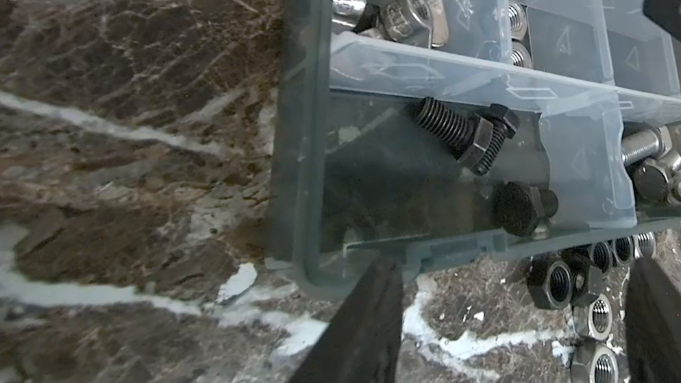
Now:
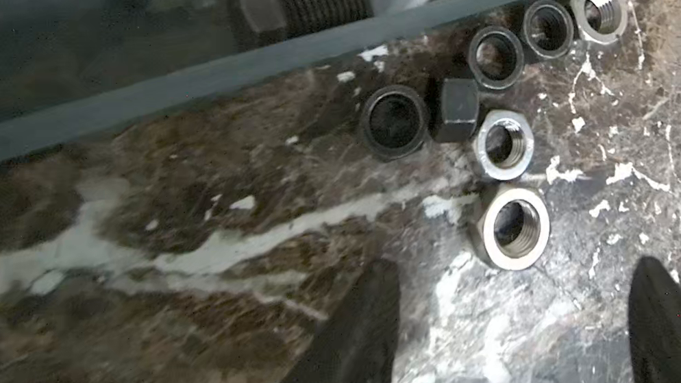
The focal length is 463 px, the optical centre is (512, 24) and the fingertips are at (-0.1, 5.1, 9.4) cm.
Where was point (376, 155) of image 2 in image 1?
[541, 303]
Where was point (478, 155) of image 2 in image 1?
[586, 319]
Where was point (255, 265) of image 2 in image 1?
[479, 360]
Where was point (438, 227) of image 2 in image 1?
[557, 364]
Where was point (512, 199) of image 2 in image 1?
[603, 354]
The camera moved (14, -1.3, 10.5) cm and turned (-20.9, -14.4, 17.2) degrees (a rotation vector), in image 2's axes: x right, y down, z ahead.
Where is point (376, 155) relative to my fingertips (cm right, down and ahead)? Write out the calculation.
In image 1: (541, 303)
Lens distortion: small
Corrected for the turn = (541, 303) rotated by (20.9, 14.4, -17.2) degrees = (703, 83)
Disparity in x = 703 - 376 = 327 px
Pixels from centre = 703 - 512 = 191 px
Depth = (focal length * move right - pixels from centre * move ahead) / disparity = (463 * 14 - 191 * 10.5) / 327 = (6482 - 2005.5) / 327 = 4476.5 / 327 = 13.7 cm
Right of the camera ~ -4.0 cm
Down from the camera ~ 3.6 cm
From the fingertips = (right, down, depth) - fingertips = (-4.0, 3.6, 13.7) - (-0.1, 5.1, 9.4) = (-3.9, -1.5, 4.3) cm
If I closed now, would that point be between the fingertips? no
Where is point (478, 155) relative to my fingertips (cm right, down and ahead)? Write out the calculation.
In image 1: (586, 319)
Lens distortion: small
Corrected for the turn = (586, 319) rotated by (20.9, 14.4, -17.2) degrees = (751, 87)
Disparity in x = 751 - 478 = 273 px
Pixels from centre = 751 - 512 = 239 px
Depth = (focal length * move right - pixels from centre * move ahead) / disparity = (463 * 14 - 239 * 10.5) / 273 = (6482 - 2509.5) / 273 = 3972.5 / 273 = 14.6 cm
Right of the camera ~ -1.1 cm
Down from the camera ~ 3.8 cm
From the fingertips = (right, down, depth) - fingertips = (-1.1, 3.8, 14.6) - (-0.1, 5.1, 9.4) = (-1.0, -1.3, 5.2) cm
If I closed now, would that point be between the fingertips? no
